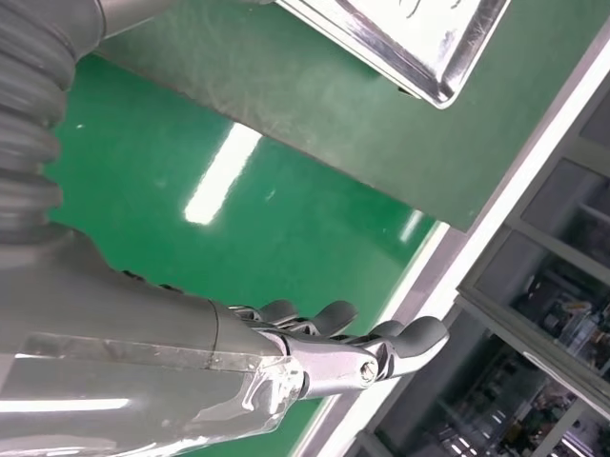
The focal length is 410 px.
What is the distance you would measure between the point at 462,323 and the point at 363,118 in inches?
90.50

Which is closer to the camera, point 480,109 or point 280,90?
point 280,90

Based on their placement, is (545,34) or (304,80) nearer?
(304,80)

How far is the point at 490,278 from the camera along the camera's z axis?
2387 mm

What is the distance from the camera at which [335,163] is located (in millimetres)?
431

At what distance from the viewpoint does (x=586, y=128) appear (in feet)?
7.282

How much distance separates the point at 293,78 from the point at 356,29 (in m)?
0.106

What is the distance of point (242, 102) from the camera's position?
1.097 ft

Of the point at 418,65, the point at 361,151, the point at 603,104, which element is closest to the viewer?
the point at 418,65

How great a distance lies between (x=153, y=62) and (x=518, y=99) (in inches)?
20.43

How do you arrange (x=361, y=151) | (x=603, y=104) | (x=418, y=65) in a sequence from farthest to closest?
(x=603, y=104)
(x=361, y=151)
(x=418, y=65)

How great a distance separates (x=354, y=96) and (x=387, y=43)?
124 mm

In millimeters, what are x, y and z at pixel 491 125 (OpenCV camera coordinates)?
(270, -150, 577)

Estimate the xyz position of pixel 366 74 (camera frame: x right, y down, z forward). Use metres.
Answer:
(0.060, -0.149, 0.396)

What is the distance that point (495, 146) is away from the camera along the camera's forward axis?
61.1 cm

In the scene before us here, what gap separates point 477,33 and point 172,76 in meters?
0.239

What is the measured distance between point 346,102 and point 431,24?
0.119m

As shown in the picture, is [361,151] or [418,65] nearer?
[418,65]

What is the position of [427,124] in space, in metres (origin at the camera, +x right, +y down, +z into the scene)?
(0.150, -0.127, 0.493)

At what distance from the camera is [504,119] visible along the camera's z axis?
58.9 centimetres

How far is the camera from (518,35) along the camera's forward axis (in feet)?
1.658

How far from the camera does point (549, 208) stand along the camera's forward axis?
2.272 metres

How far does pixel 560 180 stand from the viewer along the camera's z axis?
225.9cm
